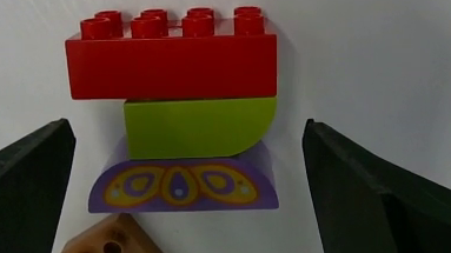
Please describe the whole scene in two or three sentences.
A red studded brick, a lime green brick with a curved corner and a purple piece with an orange and yellow pattern are arranged together on a plain, pale surface. Part of a brown object with a dark round mark is visible at the bottom edge. Dark gripper jaws appear on the left and right sides of the view.
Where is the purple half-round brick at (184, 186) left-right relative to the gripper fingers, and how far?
left: 0.1 centimetres
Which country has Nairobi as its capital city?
Nairobi is the capital city of Kenya.
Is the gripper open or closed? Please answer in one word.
Open
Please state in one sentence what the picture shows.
The picture shows colourful toy bricks on a pale surface between two dark gripper jaws.
